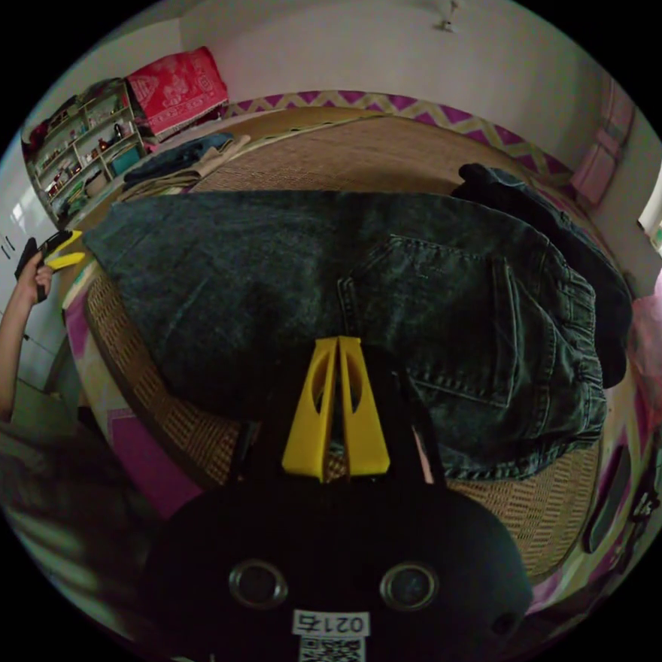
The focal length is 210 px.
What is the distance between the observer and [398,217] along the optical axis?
0.30 meters

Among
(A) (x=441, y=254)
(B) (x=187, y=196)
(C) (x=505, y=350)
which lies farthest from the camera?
(B) (x=187, y=196)

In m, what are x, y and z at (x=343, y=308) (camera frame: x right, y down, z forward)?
(0.015, -0.027, 0.255)

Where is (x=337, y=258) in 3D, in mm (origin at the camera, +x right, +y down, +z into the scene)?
(9, -101, 287)

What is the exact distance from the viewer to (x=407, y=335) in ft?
0.74

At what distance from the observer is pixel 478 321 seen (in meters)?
0.22

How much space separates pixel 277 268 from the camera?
0.29 meters

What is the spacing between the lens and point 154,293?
11.43 inches

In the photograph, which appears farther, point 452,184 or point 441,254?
point 452,184

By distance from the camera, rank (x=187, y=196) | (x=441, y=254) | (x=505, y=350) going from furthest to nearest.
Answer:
(x=187, y=196)
(x=441, y=254)
(x=505, y=350)

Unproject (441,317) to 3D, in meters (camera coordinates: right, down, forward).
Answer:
(0.129, -0.016, 0.228)

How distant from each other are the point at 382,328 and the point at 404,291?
0.184ft

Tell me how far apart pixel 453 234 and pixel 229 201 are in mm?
445

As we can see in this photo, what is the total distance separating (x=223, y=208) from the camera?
14.93 inches

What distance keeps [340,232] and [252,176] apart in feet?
1.32

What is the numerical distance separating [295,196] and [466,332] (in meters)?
0.37

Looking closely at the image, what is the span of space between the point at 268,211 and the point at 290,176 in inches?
8.14

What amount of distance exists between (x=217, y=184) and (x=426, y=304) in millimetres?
631

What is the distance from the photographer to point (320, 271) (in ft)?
0.92

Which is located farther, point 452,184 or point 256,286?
point 452,184

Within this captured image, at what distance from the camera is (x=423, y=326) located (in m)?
0.23

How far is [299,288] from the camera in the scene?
10.67 inches
